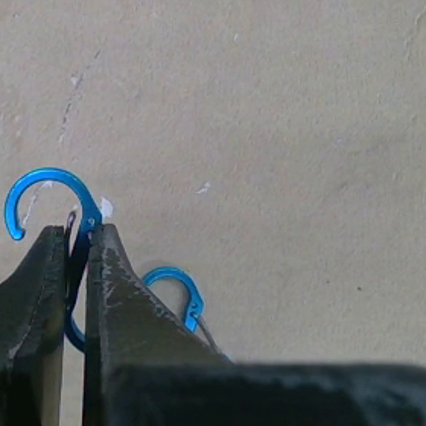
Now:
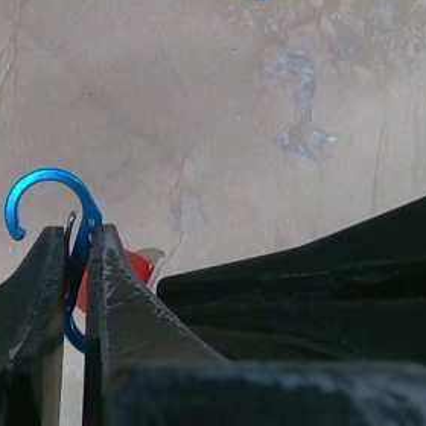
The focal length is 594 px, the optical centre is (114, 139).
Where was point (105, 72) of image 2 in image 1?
out of view
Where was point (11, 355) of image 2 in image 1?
on the gripper
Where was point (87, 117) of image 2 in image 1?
out of view
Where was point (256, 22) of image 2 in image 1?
out of view
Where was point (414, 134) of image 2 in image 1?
out of view
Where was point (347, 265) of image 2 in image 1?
moved
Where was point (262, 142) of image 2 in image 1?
out of view
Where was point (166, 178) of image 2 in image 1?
out of view
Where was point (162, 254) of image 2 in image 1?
out of view
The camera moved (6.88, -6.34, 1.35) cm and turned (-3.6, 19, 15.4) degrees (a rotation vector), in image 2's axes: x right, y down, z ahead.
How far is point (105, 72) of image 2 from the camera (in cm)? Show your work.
Match in image 1: out of view, so can't triangulate
Depth ≈ 26.1 cm
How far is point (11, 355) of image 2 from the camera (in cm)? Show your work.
Match in image 1: it moves with the camera, so can't triangulate
Depth ≈ 7.0 cm
